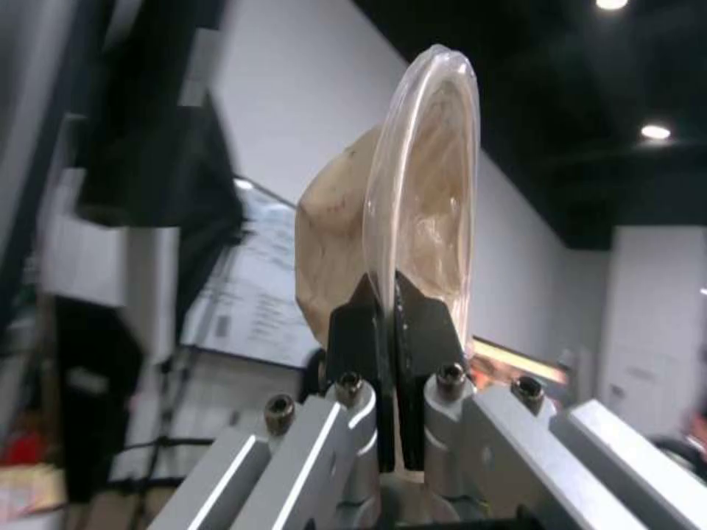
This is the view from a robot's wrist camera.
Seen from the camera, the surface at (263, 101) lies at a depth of 223.6cm.
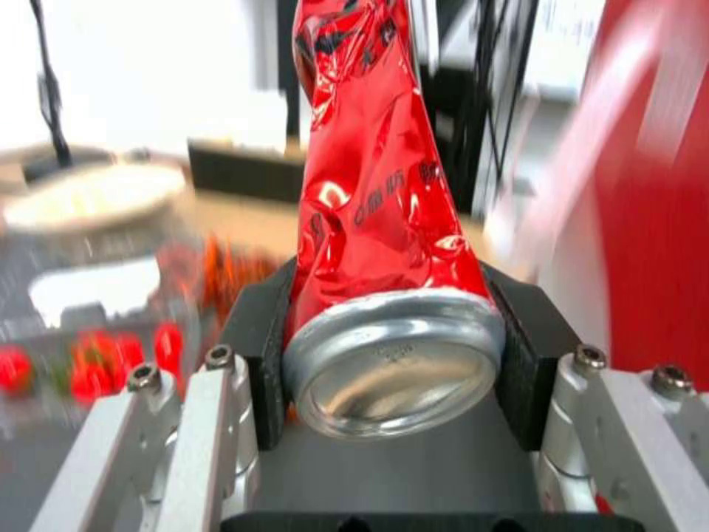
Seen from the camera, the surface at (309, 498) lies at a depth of 29.1cm.
